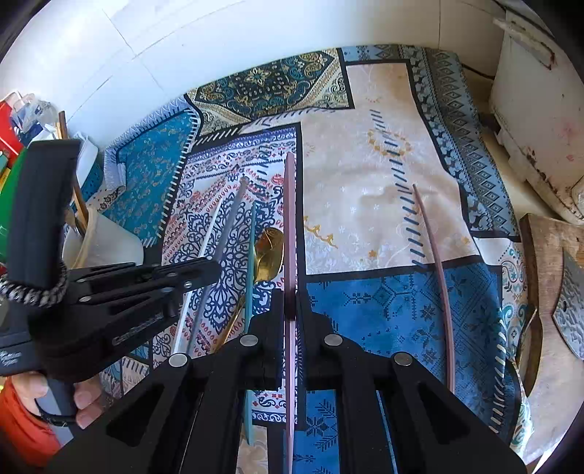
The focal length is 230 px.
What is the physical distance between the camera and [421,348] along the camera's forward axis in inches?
5.58

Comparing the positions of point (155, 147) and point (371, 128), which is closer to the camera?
point (371, 128)

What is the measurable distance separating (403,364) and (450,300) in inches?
5.11

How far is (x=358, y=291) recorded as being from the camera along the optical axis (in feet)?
0.571

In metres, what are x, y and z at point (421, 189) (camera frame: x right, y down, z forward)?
(0.131, -0.050, 0.186)

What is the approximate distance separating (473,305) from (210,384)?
0.197m

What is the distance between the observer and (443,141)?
0.202m

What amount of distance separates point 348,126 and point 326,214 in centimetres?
12.5

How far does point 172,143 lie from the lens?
330mm

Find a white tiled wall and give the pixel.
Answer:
(183, 44)

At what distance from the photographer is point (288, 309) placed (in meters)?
0.113

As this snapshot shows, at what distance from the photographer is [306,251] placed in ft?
0.646

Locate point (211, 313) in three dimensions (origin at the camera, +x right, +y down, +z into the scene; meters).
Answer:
(-0.070, 0.069, 0.200)

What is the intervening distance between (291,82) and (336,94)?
0.215ft

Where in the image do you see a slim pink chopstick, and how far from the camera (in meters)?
(290, 219), 0.129 meters

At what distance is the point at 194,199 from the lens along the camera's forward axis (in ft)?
0.846

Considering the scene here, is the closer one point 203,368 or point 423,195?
point 203,368

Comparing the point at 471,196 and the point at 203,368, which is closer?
the point at 203,368

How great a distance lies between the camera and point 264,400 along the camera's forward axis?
15.8cm
